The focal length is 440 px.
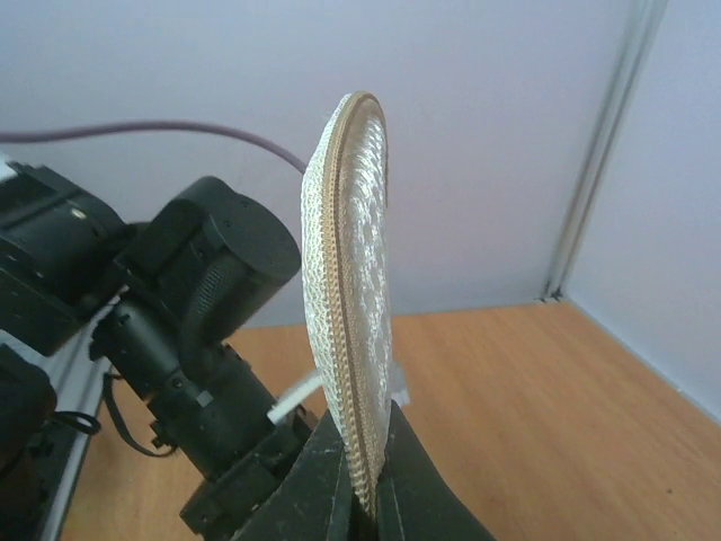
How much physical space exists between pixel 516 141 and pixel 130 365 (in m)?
0.601

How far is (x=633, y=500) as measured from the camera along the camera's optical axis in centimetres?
41.3

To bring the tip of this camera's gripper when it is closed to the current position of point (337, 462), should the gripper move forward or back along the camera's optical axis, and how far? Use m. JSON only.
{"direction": "back", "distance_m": 0.032}

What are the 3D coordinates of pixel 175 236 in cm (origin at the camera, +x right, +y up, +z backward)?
(-8.9, 1.5, -21.7)

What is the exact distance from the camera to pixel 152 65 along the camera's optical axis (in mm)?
501

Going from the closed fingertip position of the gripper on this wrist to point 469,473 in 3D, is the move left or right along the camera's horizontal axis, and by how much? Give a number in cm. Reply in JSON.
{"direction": "right", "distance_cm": 10.9}

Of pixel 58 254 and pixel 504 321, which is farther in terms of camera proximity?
pixel 504 321

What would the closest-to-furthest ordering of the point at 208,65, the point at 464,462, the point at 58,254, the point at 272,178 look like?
the point at 58,254, the point at 464,462, the point at 208,65, the point at 272,178

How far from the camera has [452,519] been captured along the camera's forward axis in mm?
51

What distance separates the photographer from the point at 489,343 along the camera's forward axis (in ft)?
2.035

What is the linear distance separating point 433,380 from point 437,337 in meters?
0.091

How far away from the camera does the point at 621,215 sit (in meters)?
0.666

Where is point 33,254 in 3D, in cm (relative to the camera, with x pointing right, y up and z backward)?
(-14.9, 0.6, -20.1)

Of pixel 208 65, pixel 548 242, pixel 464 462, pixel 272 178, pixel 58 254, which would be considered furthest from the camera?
pixel 548 242

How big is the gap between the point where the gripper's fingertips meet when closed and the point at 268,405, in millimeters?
160

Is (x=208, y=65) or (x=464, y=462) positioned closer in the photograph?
(x=464, y=462)

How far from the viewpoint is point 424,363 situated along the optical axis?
1.885 feet

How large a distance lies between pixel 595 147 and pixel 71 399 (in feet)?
2.561

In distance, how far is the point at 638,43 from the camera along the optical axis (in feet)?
1.956

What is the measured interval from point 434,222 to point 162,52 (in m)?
0.431

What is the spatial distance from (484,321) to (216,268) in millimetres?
529

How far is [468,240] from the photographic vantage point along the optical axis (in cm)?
72.6

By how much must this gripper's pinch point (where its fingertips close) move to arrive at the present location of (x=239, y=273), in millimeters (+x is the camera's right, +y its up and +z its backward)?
(-56, 31, -115)

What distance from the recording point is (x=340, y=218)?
0.295ft

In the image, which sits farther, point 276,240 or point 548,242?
point 548,242

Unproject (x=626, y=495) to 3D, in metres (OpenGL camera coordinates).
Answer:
(0.258, -0.218, -0.418)

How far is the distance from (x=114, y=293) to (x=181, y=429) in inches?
3.15
